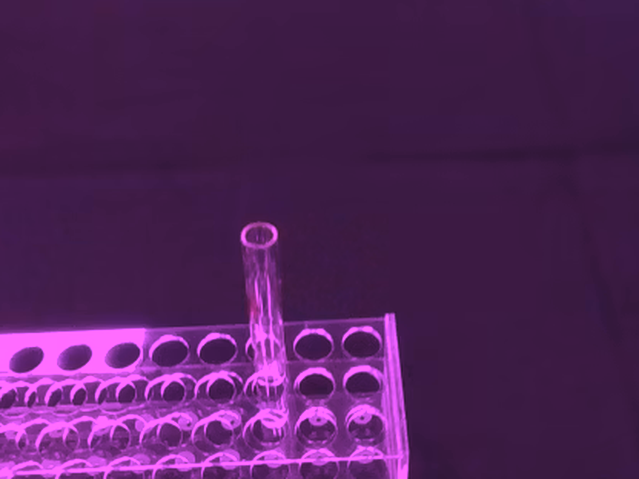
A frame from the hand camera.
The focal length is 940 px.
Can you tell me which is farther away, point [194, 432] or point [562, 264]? point [562, 264]
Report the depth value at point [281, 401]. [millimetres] 451
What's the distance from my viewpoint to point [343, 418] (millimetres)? 447
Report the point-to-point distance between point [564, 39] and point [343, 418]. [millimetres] 425
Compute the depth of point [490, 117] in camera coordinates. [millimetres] 685
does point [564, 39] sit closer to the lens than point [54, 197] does no
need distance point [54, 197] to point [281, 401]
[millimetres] 274
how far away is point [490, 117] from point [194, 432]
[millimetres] 349
